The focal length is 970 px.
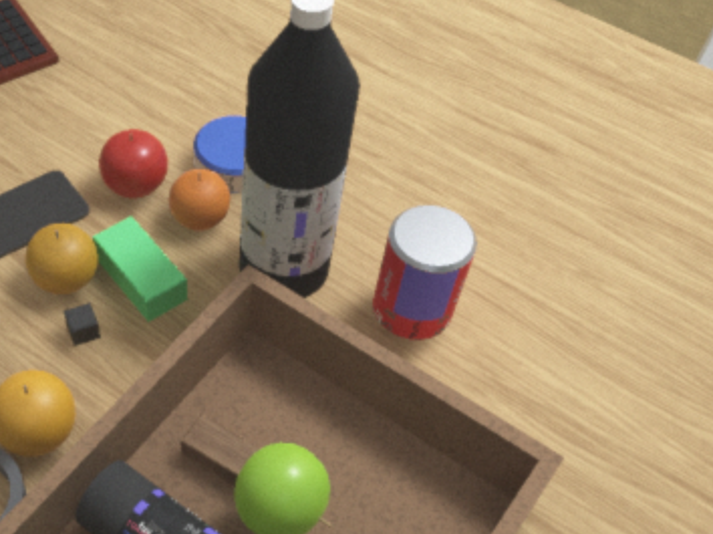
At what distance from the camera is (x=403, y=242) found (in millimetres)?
842

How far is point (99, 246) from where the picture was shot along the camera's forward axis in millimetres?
898

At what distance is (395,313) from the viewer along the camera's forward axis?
89.0cm

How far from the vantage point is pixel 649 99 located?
115.6 centimetres

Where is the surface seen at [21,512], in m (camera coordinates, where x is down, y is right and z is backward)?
(0.181, -0.245, -0.685)

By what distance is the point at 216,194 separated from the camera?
36.66 inches

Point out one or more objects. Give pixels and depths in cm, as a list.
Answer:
- phone [7, 222]: 93.2 cm
- block [81, 325]: 84.9 cm

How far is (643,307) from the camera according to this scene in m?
0.973

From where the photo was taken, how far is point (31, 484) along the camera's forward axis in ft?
2.548

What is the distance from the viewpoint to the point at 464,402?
0.795 metres
